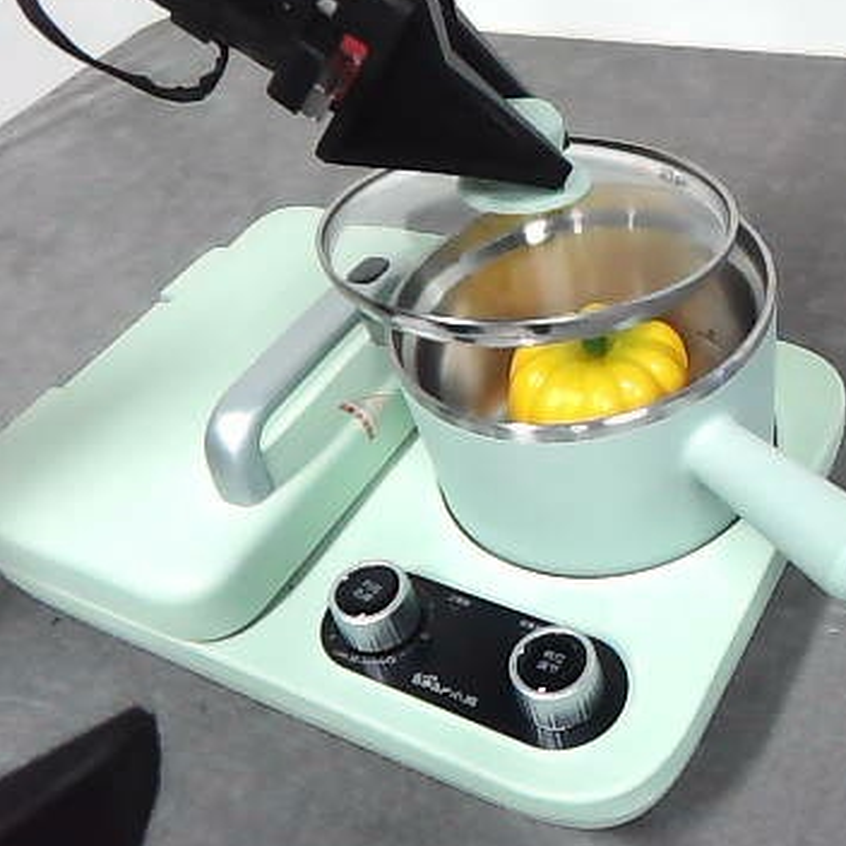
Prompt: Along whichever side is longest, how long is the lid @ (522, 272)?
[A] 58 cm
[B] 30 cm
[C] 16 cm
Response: C

